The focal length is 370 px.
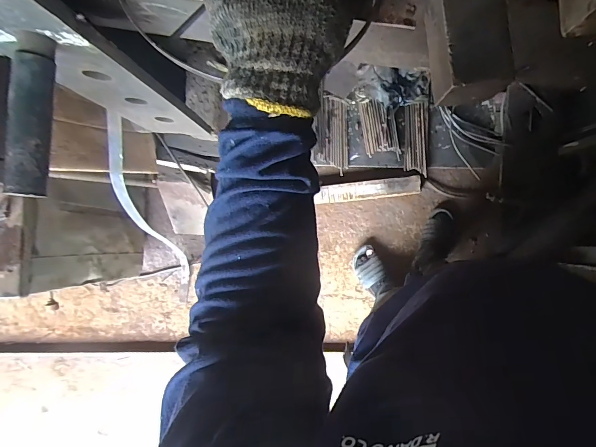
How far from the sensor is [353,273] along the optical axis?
4.216 ft

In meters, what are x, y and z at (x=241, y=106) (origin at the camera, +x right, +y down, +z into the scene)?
(-0.040, -0.084, 0.270)

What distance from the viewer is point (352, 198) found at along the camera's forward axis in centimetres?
124.2

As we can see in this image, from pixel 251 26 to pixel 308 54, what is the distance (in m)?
0.044

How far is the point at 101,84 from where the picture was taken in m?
0.510

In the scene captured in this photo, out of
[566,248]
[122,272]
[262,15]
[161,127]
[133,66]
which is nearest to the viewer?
[262,15]

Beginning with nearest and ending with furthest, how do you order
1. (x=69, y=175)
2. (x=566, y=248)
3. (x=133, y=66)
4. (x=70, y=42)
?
(x=70, y=42) → (x=133, y=66) → (x=69, y=175) → (x=566, y=248)

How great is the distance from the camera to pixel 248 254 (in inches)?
10.76

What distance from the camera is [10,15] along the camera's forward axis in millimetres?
344

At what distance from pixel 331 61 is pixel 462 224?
1.108m

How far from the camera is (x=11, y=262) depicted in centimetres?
80.8

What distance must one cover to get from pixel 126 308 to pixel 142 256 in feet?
0.790

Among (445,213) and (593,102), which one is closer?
(593,102)

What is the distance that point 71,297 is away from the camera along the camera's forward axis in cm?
135.0

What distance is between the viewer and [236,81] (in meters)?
0.263

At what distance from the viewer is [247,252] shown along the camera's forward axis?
10.76 inches

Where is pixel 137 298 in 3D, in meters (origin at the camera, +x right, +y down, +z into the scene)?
(-0.569, 0.269, 1.371)

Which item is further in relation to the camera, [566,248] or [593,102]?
[566,248]

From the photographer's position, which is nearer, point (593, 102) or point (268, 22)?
point (268, 22)

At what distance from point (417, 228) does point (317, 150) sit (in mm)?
584

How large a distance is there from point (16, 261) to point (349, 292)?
916 millimetres

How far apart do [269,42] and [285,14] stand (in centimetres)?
2.1

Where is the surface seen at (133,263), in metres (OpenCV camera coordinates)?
(-0.527, 0.128, 1.238)
